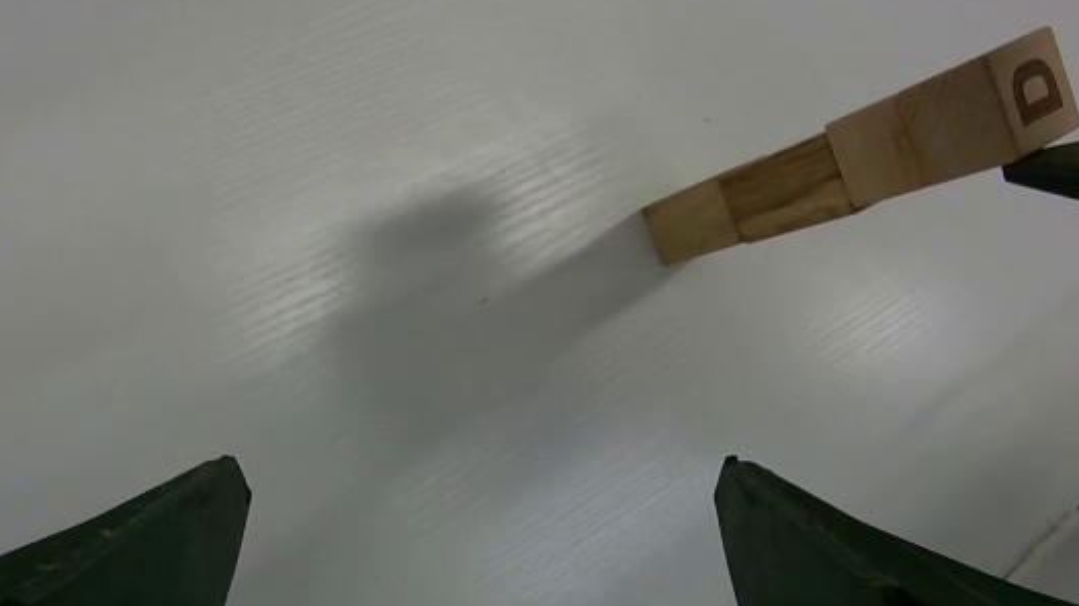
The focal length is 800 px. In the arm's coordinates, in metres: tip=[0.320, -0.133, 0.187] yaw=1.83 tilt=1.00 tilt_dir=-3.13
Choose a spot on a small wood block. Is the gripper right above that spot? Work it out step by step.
Small wood block: pixel (1004, 103)
Going straight down, the gripper lands at: (334, 465)
Offset right in the picture ≈ 0.149 m
Offset up in the picture ≈ 0.095 m
Picture right, in the arm's axes = (cos(yaw), sin(yaw)) = (cos(1.83), sin(1.83)) = (-0.256, 0.967)
Picture up, in the arm's axes = (-sin(yaw), cos(yaw)) = (-0.967, -0.256)
Move = offset right · picture right + offset up · picture up = 0.149 · (-0.256, 0.967) + 0.095 · (-0.967, -0.256) = (-0.130, 0.120) m
New position = tip + move = (0.320, -0.133) + (-0.130, 0.120) = (0.190, -0.013) m
Length of the move = √((-0.130)² + 0.120²) = 0.177 m
Lined up (within 0.02 m)? 0.177 ≥ 0.02, so no
